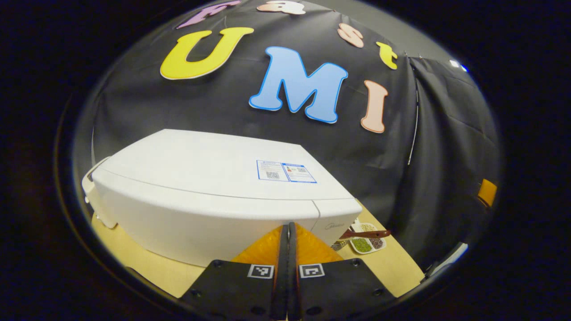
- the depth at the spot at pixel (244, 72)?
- 39.3 centimeters.
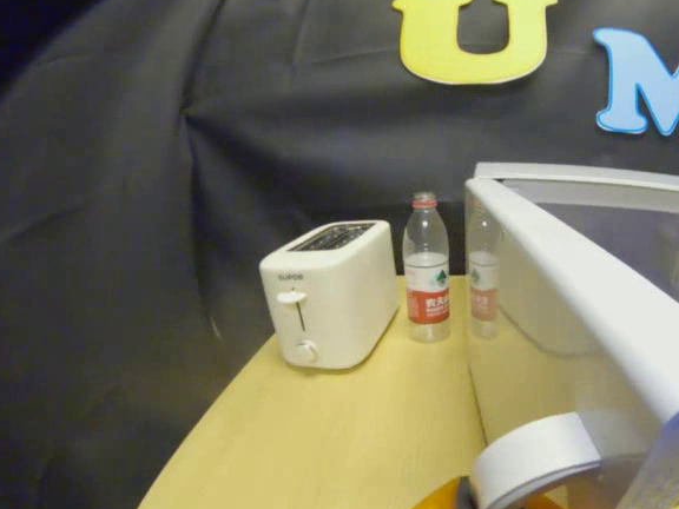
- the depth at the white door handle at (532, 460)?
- 8.2 centimeters.
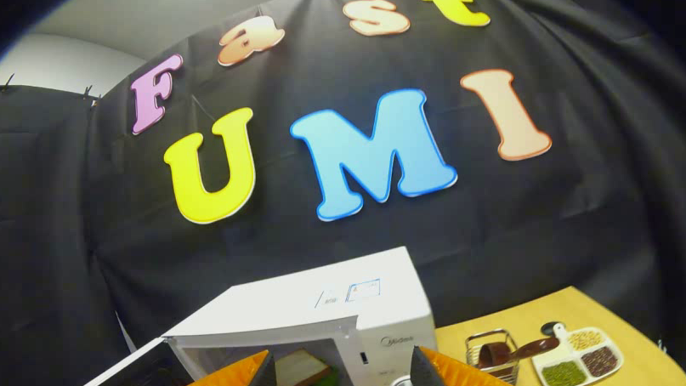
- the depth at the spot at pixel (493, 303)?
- 48.7 centimeters.
